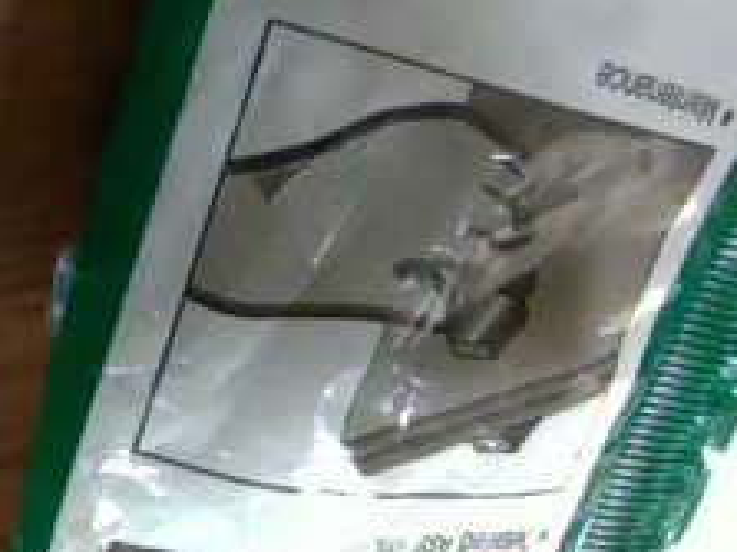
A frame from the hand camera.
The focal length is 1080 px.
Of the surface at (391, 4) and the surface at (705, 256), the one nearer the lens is the surface at (391, 4).
